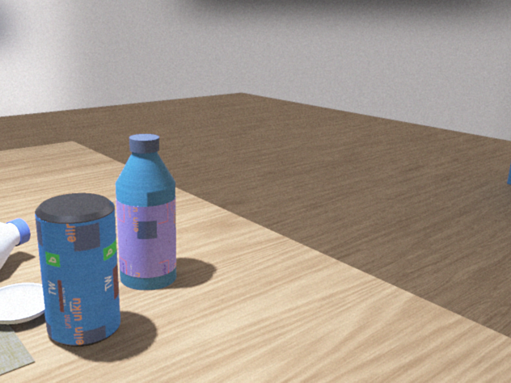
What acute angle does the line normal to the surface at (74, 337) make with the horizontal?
around 0°

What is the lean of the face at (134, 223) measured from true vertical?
around 0°

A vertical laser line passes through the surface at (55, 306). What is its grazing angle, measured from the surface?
around 0°

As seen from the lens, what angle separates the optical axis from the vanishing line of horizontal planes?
around 19°

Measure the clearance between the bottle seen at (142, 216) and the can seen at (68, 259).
around 47 mm

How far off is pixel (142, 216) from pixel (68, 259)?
around 113 mm

